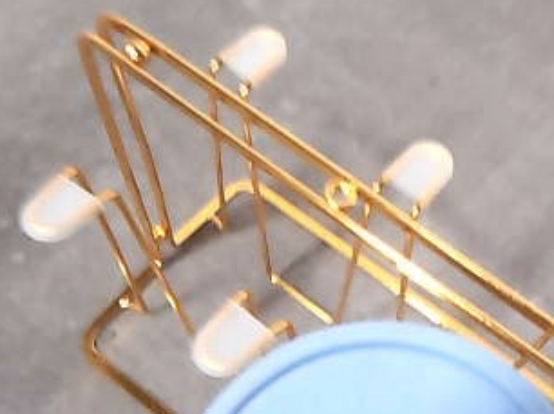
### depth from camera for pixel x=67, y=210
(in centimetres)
28.7cm

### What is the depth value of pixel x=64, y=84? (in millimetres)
507mm

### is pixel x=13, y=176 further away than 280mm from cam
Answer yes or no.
Yes

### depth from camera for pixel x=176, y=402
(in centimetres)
40.1cm

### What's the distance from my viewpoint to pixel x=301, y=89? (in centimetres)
49.4cm

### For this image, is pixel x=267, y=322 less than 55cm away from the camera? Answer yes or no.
Yes

